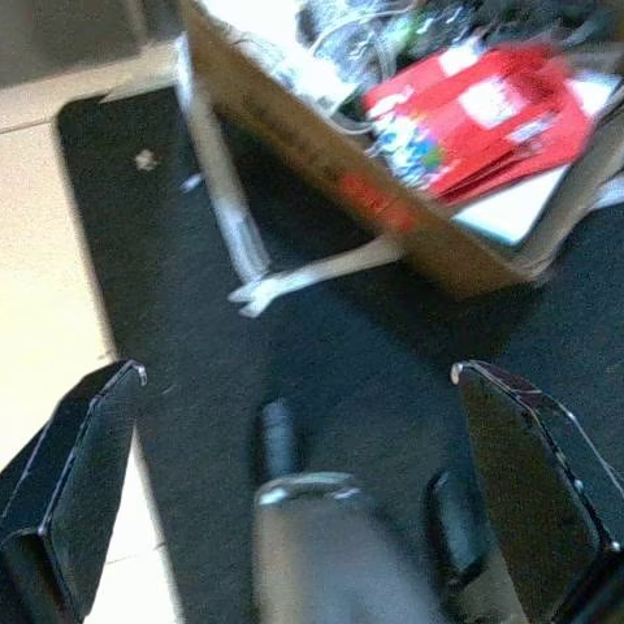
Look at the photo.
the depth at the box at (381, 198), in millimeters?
584
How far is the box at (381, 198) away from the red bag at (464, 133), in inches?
4.2
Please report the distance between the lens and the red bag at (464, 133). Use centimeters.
54.4
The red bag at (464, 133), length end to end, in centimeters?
20.1
